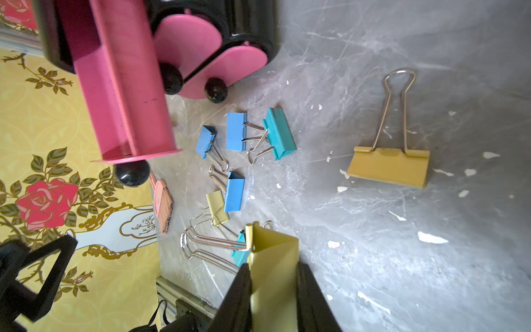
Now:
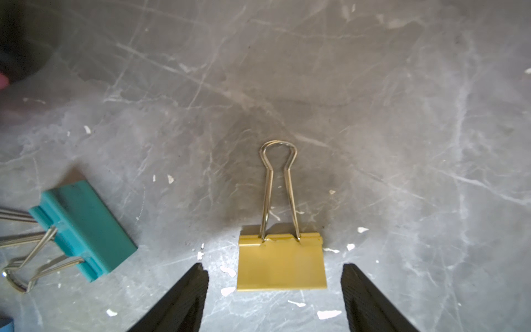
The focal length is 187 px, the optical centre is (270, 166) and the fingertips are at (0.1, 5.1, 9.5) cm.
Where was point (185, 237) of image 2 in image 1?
[321, 145]
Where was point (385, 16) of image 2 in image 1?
out of view
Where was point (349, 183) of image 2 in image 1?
[477, 103]
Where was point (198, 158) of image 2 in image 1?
[338, 92]
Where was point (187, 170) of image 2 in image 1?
[330, 100]
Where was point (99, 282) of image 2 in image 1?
[277, 167]
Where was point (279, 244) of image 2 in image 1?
[385, 152]
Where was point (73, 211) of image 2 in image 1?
[277, 119]
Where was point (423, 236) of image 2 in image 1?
out of view
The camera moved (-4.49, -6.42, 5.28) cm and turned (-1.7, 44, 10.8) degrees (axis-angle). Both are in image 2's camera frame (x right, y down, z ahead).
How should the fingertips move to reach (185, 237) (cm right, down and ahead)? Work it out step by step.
In image 1: (321, 145)
Lens distortion: small
Without the rotation = (321, 145) rotated by (1.7, -44, -10.8) degrees = (162, 141)
Parallax in y = 141 - 237 = -96 px
Pixels from centre = 141 - 166 = -25 px
Depth = (focal length * move down - pixels from centre * move ahead) / parallax = (187 * (-6.42) - (-25) * 5.28) / (-96) = (-1200.54 - (-132)) / (-96) = -1068.54 / (-96) = 11.1 cm
Right of the camera: about -5.1 cm
Down from the camera: about 3.9 cm
From the fingertips = (right, down, depth) - fingertips = (-5.1, 3.9, 11.1) - (0.1, 5.1, 9.5) = (-5.2, -1.2, 1.6) cm
If I closed now, would that point be between the fingertips? no
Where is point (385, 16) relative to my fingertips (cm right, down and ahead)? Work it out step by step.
In image 1: out of view, so can't triangulate
Estimated depth: about 10.2 cm
Right of the camera: about 6.3 cm
Down from the camera: about -7.7 cm
From the fingertips = (right, down, depth) - fingertips = (6.3, -7.7, 10.2) - (0.1, 5.1, 9.5) = (6.2, -12.8, 0.7) cm
If I closed now, would that point be between the fingertips? no
